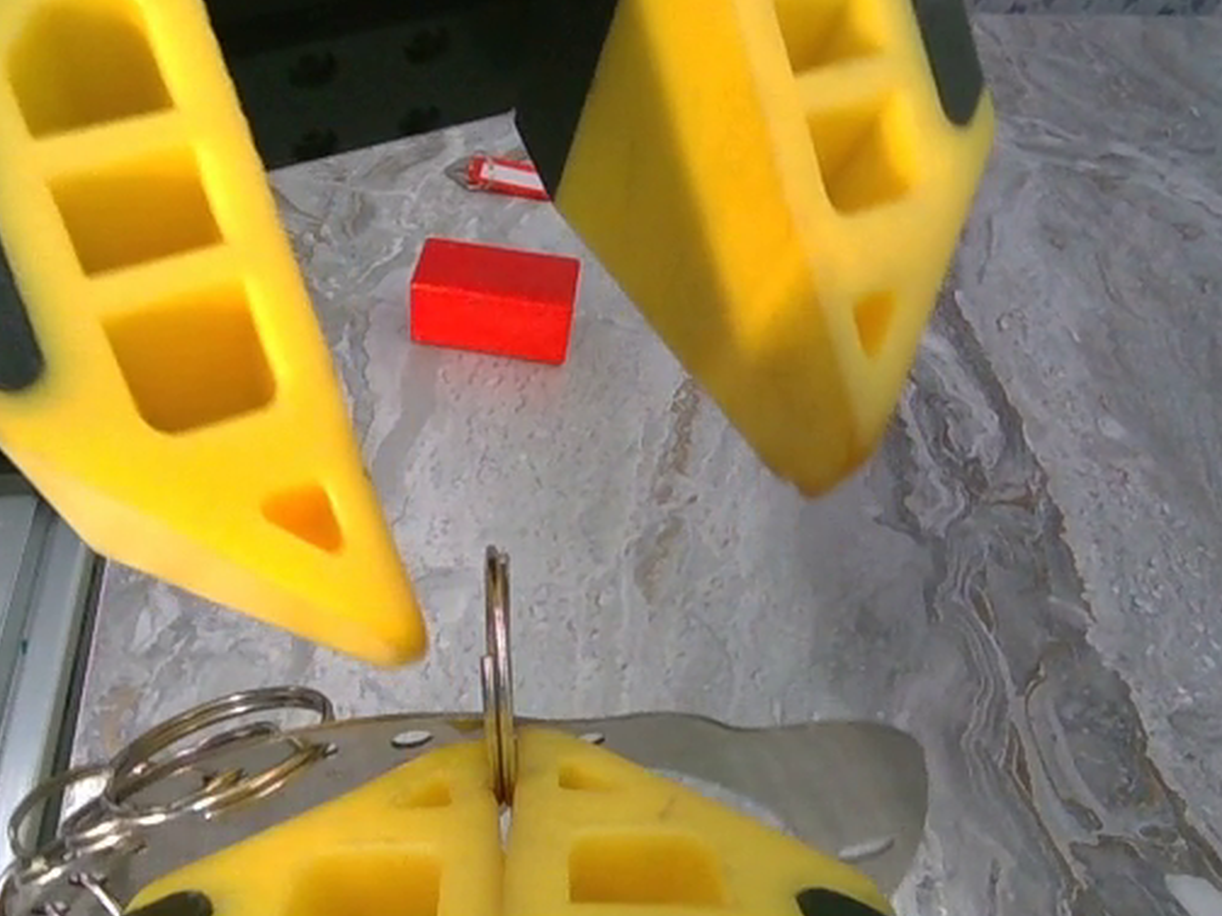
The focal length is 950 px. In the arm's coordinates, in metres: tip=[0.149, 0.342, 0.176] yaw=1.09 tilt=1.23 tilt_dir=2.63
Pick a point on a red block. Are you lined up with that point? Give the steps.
Red block: at (491, 300)
Going straight down, the gripper lands: below the image
Error right in the image ≈ 0.010 m
Error up in the image ≈ 0.235 m
Image right, in the arm's axes = (cos(yaw), sin(yaw)) = (cos(1.09), sin(1.09)) = (0.462, 0.887)
Image up, in the arm's axes = (-sin(yaw), cos(yaw)) = (-0.887, 0.462)
Move = error right × image right + error up × image up = 0.010 × (0.462, 0.887) + 0.235 × (-0.887, 0.462) = (-0.204, 0.117) m
Target = tip + move = (0.149, 0.342) + (-0.204, 0.117) = (-0.055, 0.459) m
Distance to move = √((-0.204)² + 0.117²) = 0.235 m
Lined up (within 0.02 m)? 0.235 ≥ 0.02, so no
